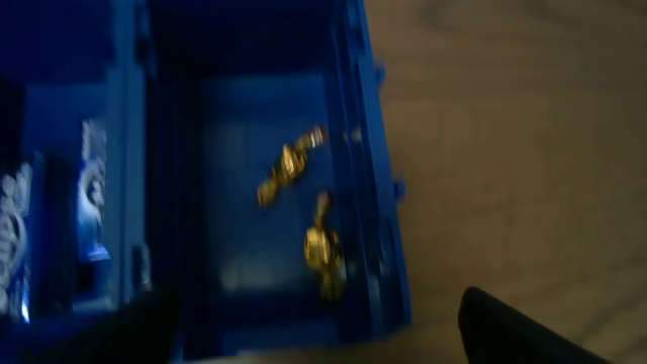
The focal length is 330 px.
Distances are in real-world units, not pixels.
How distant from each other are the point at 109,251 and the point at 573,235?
0.889ft

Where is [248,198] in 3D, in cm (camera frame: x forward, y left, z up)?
(20.1, 4.4, -0.8)

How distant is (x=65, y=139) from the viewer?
193 mm

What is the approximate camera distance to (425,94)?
9.36 inches

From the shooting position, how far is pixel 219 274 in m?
0.189

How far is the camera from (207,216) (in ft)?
0.641

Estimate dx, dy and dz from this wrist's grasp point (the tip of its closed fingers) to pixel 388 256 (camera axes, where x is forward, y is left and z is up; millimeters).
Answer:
(27, -25, 3)

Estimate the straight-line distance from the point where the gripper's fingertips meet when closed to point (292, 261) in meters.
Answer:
0.098

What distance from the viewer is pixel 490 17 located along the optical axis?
0.857ft

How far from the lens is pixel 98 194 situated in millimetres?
168

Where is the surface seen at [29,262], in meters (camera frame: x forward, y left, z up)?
(0.153, 0.136, -0.036)

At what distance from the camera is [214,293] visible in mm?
186

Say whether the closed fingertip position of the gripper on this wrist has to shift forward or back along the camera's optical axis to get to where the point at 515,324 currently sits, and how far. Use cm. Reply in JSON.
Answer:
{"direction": "back", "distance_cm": 2.5}

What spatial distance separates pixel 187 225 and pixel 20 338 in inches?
3.53

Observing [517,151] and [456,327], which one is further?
[517,151]

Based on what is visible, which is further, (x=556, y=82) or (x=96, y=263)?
(x=556, y=82)

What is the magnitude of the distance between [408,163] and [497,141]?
0.231 ft

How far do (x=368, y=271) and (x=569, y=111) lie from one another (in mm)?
216

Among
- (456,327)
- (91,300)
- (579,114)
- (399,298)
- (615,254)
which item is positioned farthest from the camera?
(579,114)

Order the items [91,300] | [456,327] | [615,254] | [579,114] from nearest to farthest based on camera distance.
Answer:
[91,300] → [456,327] → [615,254] → [579,114]

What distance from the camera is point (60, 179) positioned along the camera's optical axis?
0.168m

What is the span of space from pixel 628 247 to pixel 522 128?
108 millimetres

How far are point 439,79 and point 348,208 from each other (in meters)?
0.132

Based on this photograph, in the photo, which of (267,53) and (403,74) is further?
(403,74)

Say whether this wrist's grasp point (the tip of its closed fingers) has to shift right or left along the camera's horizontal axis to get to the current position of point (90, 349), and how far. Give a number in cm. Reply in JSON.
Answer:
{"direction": "left", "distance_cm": 4.3}

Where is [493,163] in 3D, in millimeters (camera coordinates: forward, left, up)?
(231, -121, 15)

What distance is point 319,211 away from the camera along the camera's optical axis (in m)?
0.200
